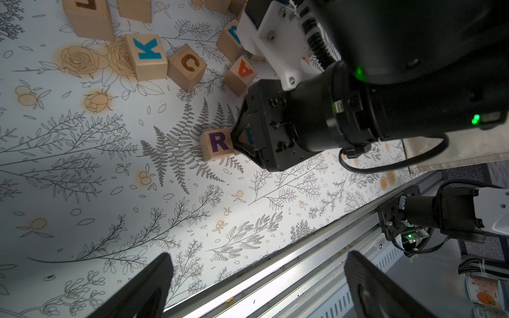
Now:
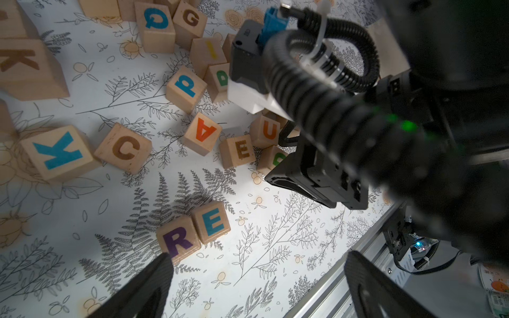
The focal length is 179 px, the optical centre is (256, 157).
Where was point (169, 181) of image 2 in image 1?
[210, 107]
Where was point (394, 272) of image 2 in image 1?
[386, 248]
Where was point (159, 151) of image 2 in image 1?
[206, 82]
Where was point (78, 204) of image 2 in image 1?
[146, 100]
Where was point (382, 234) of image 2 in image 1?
[376, 213]
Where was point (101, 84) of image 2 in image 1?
[172, 21]
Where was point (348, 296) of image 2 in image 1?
[341, 254]
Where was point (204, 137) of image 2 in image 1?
[244, 75]
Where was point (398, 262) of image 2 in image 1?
[389, 242]
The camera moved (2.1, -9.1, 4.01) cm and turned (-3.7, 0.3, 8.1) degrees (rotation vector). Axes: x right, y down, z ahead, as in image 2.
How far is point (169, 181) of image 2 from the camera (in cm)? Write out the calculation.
In image 1: (210, 107)
Lens distortion: small
With the camera's turn undone = (210, 107) rotated by (3.7, -0.3, -8.1) degrees = (201, 102)
Parallax in y = 102 - 181 = -79 px
Pixels from centre = 102 - 157 = -55 px
Depth = (focal length * move down - pixels from centre * move ahead) / parallax = (179 * (-9.1) - (-55) * 4.01) / (-79) = (-1628.9 - (-220.55)) / (-79) = -1408.35 / (-79) = 17.8 cm
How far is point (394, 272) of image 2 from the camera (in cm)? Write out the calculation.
In image 1: (386, 248)
Lens distortion: small, but non-square pixels can throw off triangulation
Depth ~ 34.5 cm
